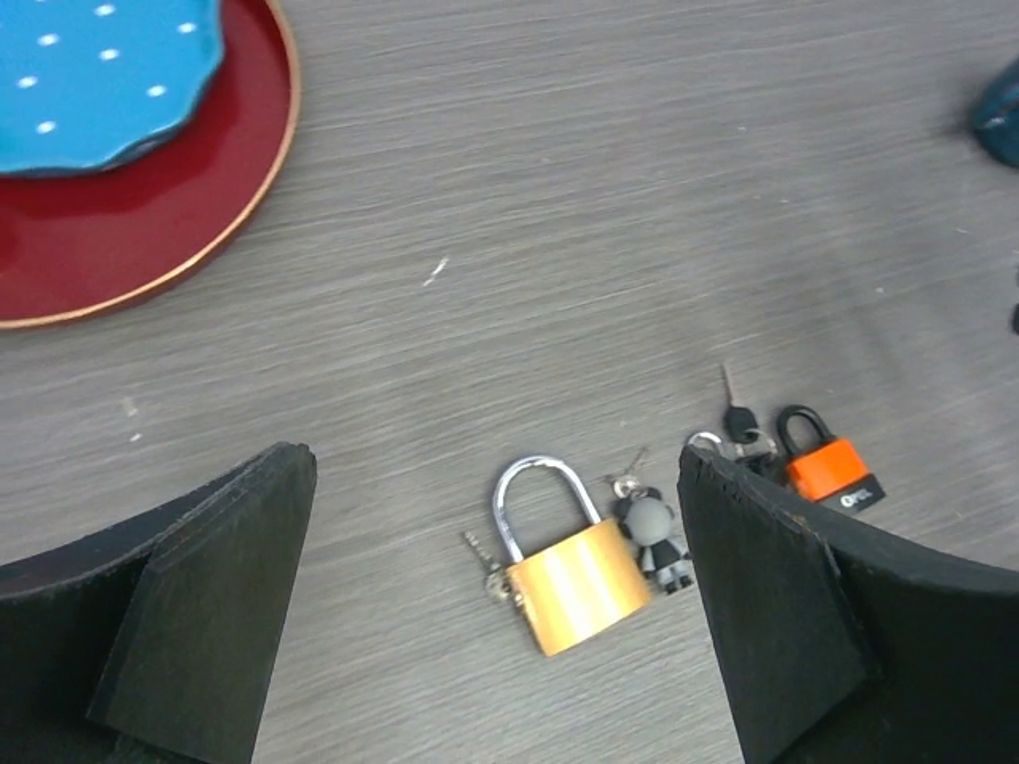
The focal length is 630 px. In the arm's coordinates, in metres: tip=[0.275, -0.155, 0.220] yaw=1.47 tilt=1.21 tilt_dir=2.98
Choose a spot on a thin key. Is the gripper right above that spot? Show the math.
Thin key: at (486, 561)
Going straight down, the gripper lands at: (441, 539)
Gap right in the picture ≈ 0.024 m
Gap up in the picture ≈ -0.011 m
Picture right, in the arm's axes = (cos(yaw), sin(yaw)) = (cos(1.47), sin(1.47)) = (0.101, 0.995)
Picture up, in the arm's axes = (-sin(yaw), cos(yaw)) = (-0.995, 0.101)
Move = gap right · picture right + gap up · picture up = 0.024 · (0.101, 0.995) + (-0.011) · (-0.995, 0.101) = (0.013, 0.023) m
Goal = tip + move = (0.275, -0.155) + (0.013, 0.023) = (0.288, -0.132) m
Distance to move = √(0.013² + 0.023²) = 0.026 m
Lined up (within 0.02 m)? 0.026 ≥ 0.02, so no
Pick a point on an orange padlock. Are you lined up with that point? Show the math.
Orange padlock: at (831, 468)
Going straight down, the gripper lands at: (441, 539)
Gap right in the picture ≈ 0.225 m
Gap up in the picture ≈ 0.041 m
Picture right, in the arm's axes = (cos(yaw), sin(yaw)) = (cos(1.47), sin(1.47)) = (0.101, 0.995)
Picture up, in the arm's axes = (-sin(yaw), cos(yaw)) = (-0.995, 0.101)
Move = gap right · picture right + gap up · picture up = 0.225 · (0.101, 0.995) + 0.041 · (-0.995, 0.101) = (-0.018, 0.228) m
Goal = tip + move = (0.275, -0.155) + (-0.018, 0.228) = (0.257, 0.073) m
Distance to move = √((-0.018)² + 0.228²) = 0.229 m
Lined up (within 0.02 m)? 0.229 ≥ 0.02, so no
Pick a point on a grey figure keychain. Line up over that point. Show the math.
Grey figure keychain: at (656, 534)
Going straight down, the gripper lands at: (441, 539)
Gap right in the picture ≈ 0.116 m
Gap up in the picture ≈ 0.003 m
Picture right, in the arm's axes = (cos(yaw), sin(yaw)) = (cos(1.47), sin(1.47)) = (0.101, 0.995)
Picture up, in the arm's axes = (-sin(yaw), cos(yaw)) = (-0.995, 0.101)
Move = gap right · picture right + gap up · picture up = 0.116 · (0.101, 0.995) + 0.003 · (-0.995, 0.101) = (0.009, 0.116) m
Goal = tip + move = (0.275, -0.155) + (0.009, 0.116) = (0.284, -0.039) m
Distance to move = √(0.009² + 0.116²) = 0.116 m
Already lined up (within 0.02 m)? 0.116 ≥ 0.02, so no
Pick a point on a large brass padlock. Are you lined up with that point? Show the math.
Large brass padlock: at (581, 578)
Going straight down, the gripper lands at: (441, 539)
Gap right in the picture ≈ 0.071 m
Gap up in the picture ≈ -0.021 m
Picture right, in the arm's axes = (cos(yaw), sin(yaw)) = (cos(1.47), sin(1.47)) = (0.101, 0.995)
Picture up, in the arm's axes = (-sin(yaw), cos(yaw)) = (-0.995, 0.101)
Move = gap right · picture right + gap up · picture up = 0.071 · (0.101, 0.995) + (-0.021) · (-0.995, 0.101) = (0.028, 0.069) m
Goal = tip + move = (0.275, -0.155) + (0.028, 0.069) = (0.303, -0.086) m
Distance to move = √(0.028² + 0.069²) = 0.074 m
Lined up (within 0.02 m)? 0.074 ≥ 0.02, so no
